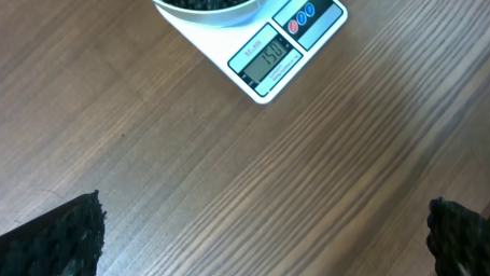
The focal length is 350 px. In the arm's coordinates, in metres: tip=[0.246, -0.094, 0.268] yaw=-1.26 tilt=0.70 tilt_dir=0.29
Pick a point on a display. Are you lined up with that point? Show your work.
Display: pixel (264, 63)
Where the gripper would land if it went straight down: (267, 186)
Offset right in the image ≈ -0.006 m
Offset up in the image ≈ 0.130 m
Image right, in the arm's axes = (cos(yaw), sin(yaw)) = (cos(-1.26), sin(-1.26)) = (0.306, -0.952)
Image up, in the arm's axes = (-sin(yaw), cos(yaw)) = (0.952, 0.306)
Move = offset right × image right + offset up × image up = -0.006 × (0.306, -0.952) + 0.130 × (0.952, 0.306) = (0.122, 0.045) m
New position = tip + move = (0.246, -0.094) + (0.122, 0.045) = (0.368, -0.049) m
Length of the move = √(0.122² + 0.045²) = 0.130 m
Lined up (within 0.02 m)? 0.130 ≥ 0.02, so no
